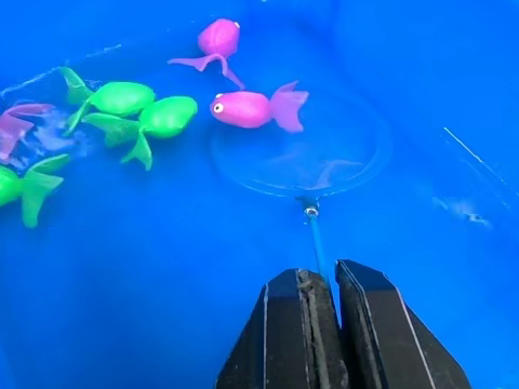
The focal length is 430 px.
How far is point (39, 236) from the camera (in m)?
0.15
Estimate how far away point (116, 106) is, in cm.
16.9
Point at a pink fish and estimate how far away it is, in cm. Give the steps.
Location: (245, 109)
Opposite edges: (215, 100), (300, 107)
Size in pixels = √((300 - 215)² + (107 - 100)²) = 85 px
Actual size ≈ 3.6 cm
Distance from the camera = focal length · actual size / size in pixels = 430 · 3.6 / 85 = 18.2 cm
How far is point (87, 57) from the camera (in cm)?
17.6
